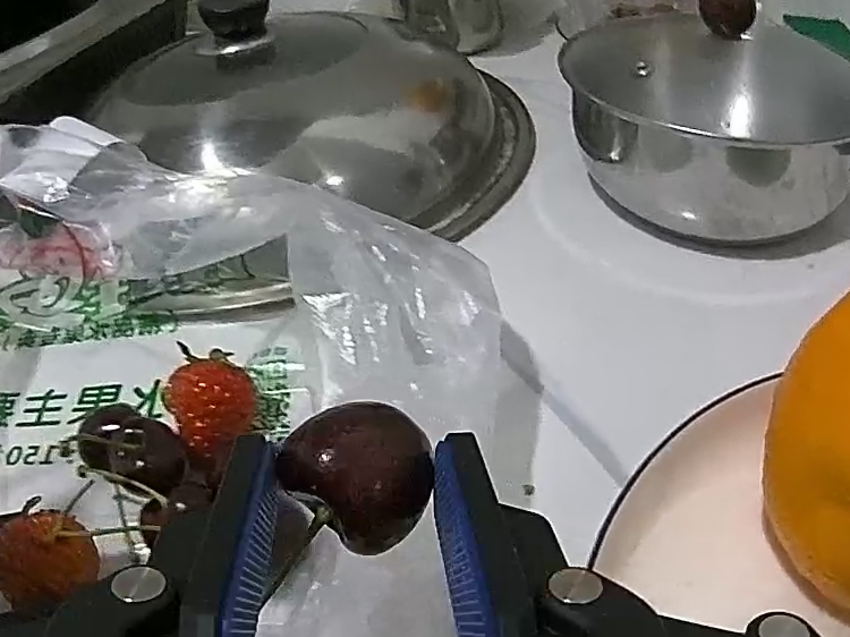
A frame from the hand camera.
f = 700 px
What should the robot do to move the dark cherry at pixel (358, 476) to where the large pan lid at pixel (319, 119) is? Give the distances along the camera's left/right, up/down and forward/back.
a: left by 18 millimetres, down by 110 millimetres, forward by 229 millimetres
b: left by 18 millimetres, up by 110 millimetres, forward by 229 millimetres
b
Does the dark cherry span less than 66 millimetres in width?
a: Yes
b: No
a
